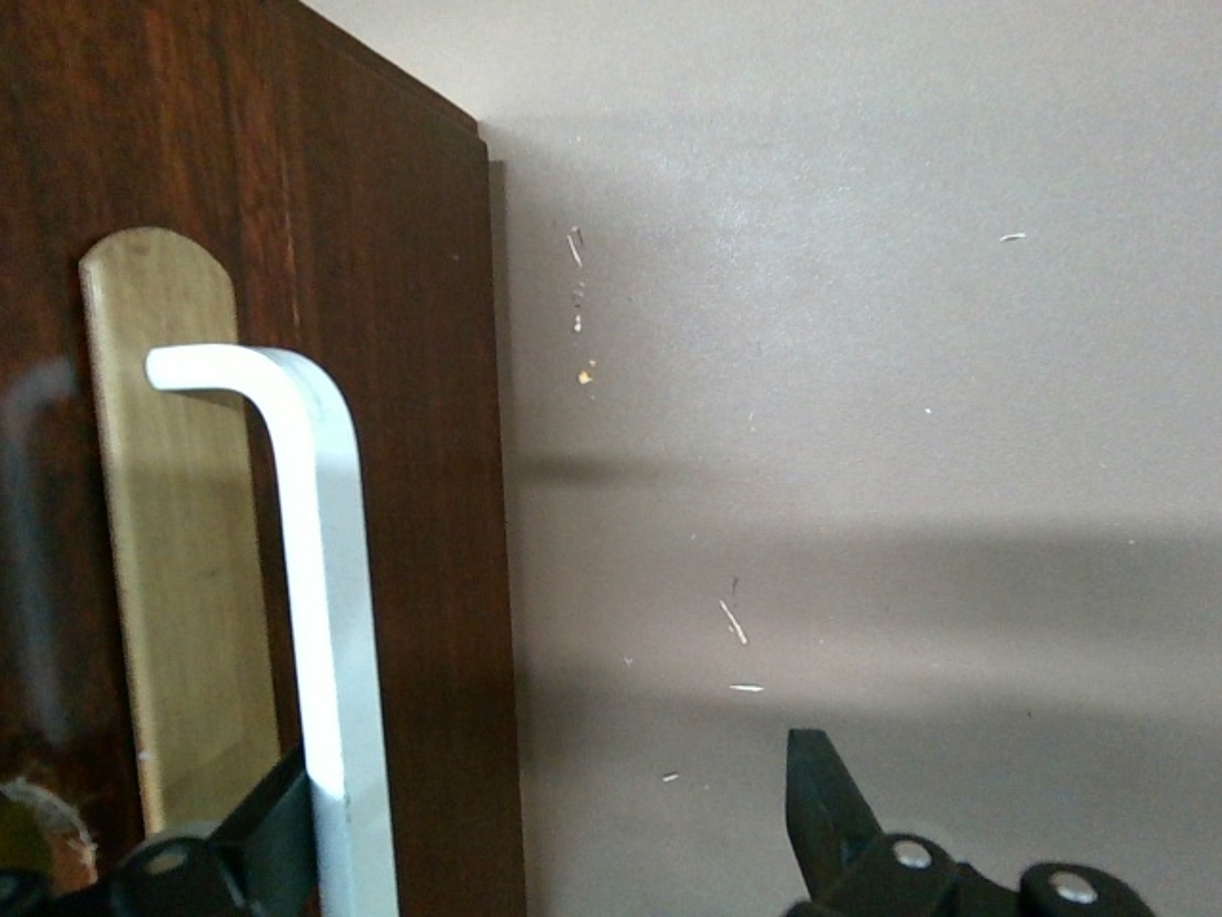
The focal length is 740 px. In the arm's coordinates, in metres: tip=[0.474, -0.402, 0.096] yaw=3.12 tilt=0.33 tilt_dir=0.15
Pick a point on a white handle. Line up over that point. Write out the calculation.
White handle: pixel (302, 409)
Spot straight below the gripper: (684, 600)
Offset right in the picture ≈ -0.028 m
Offset up in the picture ≈ 0.077 m
Picture right, in the arm's axes = (cos(yaw), sin(yaw)) = (cos(3.12), sin(3.12)) = (-1.000, 0.022)
Picture up, in the arm's axes = (-sin(yaw), cos(yaw)) = (-0.022, -1.000)
Move = offset right * picture right + offset up * picture up = -0.028 * (-1.000, 0.022) + 0.077 * (-0.022, -1.000) = (0.026, -0.078) m
New position = tip + move = (0.474, -0.402) + (0.026, -0.078) = (0.500, -0.480) m
Length of the move = sqrt(0.026^2 + (-0.078)^2) = 0.082 m
Lined up already (within 0.02 m)? 0.082 >= 0.02, so no
